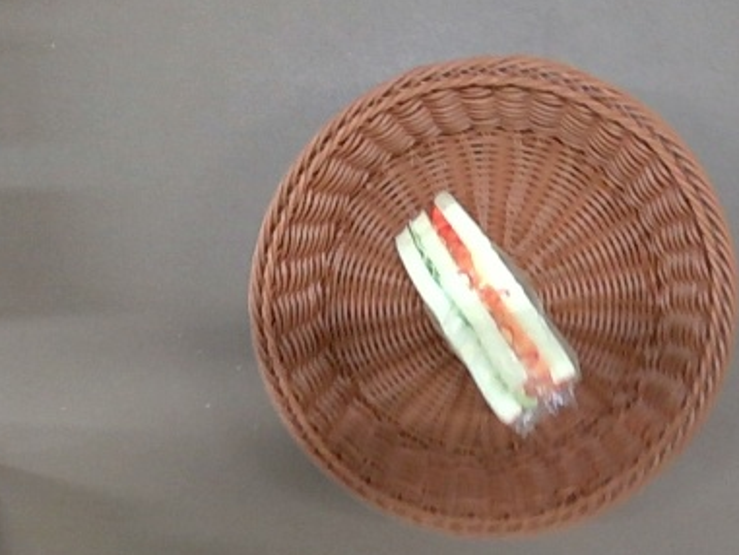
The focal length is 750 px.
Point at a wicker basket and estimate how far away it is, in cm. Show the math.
Position in the image: (332, 185)
Edge pixels: (249, 294), (736, 294)
Span in the image = 736 - 249 = 487 px
Actual span: about 29.1 cm
Distance = focal length * actual span / span in the image = 750 * 29.1 / 487 = 44.8 cm
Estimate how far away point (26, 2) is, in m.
0.476
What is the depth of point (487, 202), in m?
0.482
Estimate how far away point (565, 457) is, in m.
0.504
